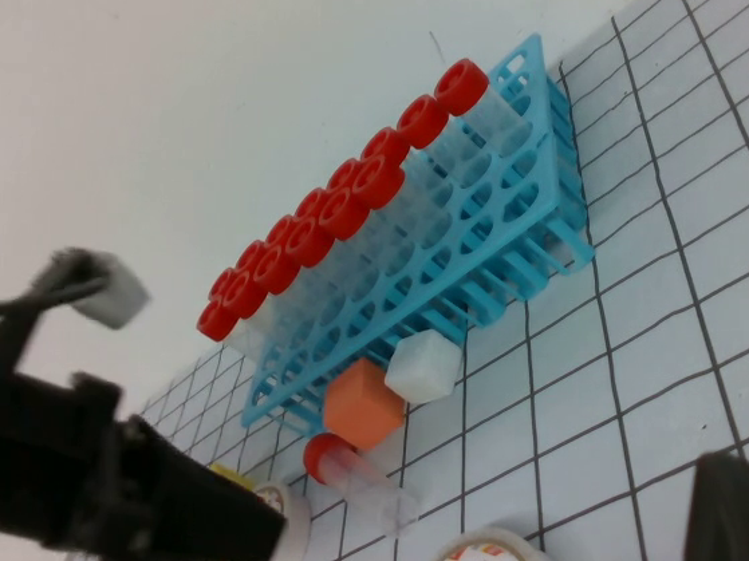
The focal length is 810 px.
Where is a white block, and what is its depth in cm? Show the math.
Position in the image: (429, 370)
Opposite edges: (407, 402), (441, 335)
Size in pixels = sqrt((441 - 407)**2 + (402 - 335)**2) = 75 px
Actual size ~ 4.2 cm
Distance from the camera = focal length * actual size / size in pixels = 810 * 4.2 / 75 = 45.4 cm
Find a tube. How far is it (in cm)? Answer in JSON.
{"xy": [359, 482], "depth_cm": 41.9}
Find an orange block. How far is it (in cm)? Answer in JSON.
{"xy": [363, 405], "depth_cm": 44.1}
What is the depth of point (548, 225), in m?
0.405
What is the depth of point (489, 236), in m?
0.411
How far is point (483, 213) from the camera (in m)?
0.432
